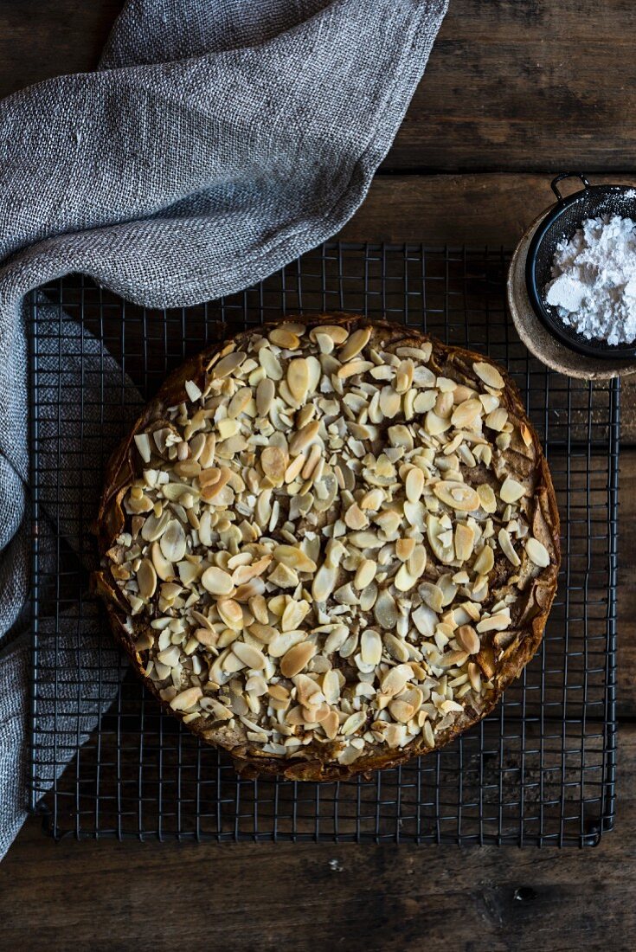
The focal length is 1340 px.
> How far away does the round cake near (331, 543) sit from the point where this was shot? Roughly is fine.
64 cm
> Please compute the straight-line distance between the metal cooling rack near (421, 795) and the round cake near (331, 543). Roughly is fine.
17 cm
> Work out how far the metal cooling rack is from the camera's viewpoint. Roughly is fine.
72 cm
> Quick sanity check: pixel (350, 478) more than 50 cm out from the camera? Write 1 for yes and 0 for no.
1
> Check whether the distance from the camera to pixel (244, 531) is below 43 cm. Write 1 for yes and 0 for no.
0
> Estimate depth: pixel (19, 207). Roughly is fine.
67 cm
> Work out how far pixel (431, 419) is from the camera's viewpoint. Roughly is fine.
65 cm
